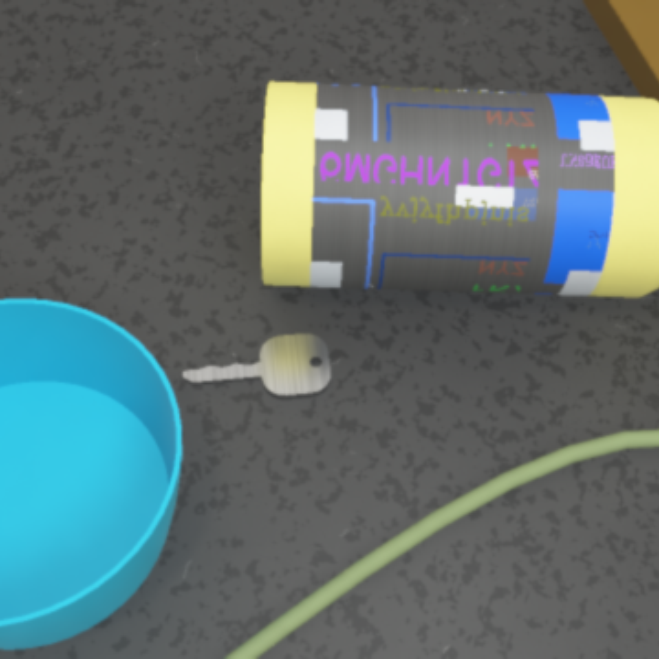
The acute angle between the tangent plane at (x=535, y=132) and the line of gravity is 87 degrees.
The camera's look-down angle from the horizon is 58 degrees.
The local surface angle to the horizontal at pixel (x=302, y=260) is 84 degrees.
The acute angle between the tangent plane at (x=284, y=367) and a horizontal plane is 0 degrees.
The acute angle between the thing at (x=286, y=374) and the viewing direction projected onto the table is 81 degrees.
